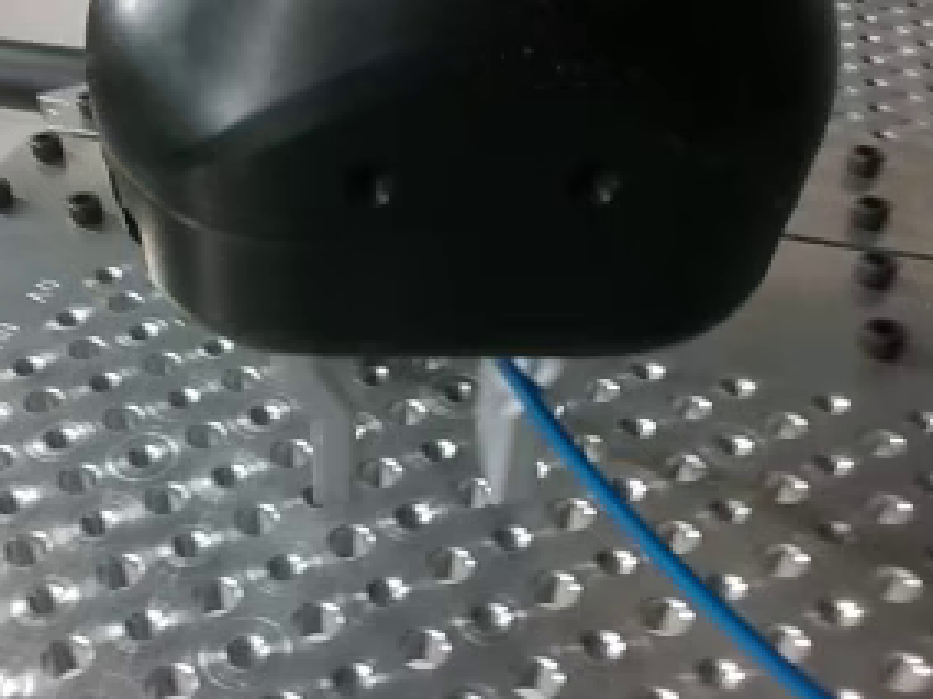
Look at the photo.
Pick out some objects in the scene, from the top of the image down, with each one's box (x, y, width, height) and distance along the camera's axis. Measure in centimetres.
- black bolt: [30, 132, 33, 33]; 31.1 cm
- black bolt: [847, 145, 40, 36]; 29.7 cm
- black bolt: [66, 191, 39, 37]; 28.3 cm
- black bolt: [851, 195, 39, 36]; 27.5 cm
- black bolt: [854, 251, 43, 42]; 25.5 cm
- black bolt: [860, 320, 47, 43]; 23.4 cm

